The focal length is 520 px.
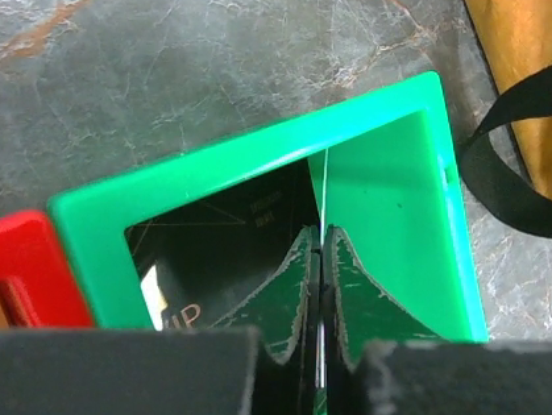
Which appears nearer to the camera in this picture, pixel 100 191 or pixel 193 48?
pixel 100 191

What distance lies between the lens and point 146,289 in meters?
0.18

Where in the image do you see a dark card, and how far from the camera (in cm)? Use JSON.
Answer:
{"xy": [210, 249], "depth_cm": 18.9}

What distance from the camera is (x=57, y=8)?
17.2 cm

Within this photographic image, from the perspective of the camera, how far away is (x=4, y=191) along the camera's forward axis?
0.17 m

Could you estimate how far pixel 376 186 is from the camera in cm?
18.9

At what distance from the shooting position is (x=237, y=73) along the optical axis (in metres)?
0.21

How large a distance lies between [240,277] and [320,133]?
0.256 feet

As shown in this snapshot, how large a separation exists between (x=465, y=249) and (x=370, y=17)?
130mm

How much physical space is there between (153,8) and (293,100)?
6.9 cm

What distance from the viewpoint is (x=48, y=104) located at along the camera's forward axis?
17.5 cm

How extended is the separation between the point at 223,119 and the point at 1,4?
83 millimetres

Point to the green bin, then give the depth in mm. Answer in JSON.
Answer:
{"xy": [243, 170], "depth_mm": 126}

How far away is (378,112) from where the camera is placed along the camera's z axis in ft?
0.49

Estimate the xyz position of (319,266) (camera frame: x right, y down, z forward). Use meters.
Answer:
(0.009, 0.013, 0.112)

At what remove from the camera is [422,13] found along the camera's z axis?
0.874ft

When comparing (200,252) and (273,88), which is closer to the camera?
(200,252)

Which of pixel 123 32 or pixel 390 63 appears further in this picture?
pixel 390 63

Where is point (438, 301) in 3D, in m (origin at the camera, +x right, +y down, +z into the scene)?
(0.060, 0.035, 0.188)
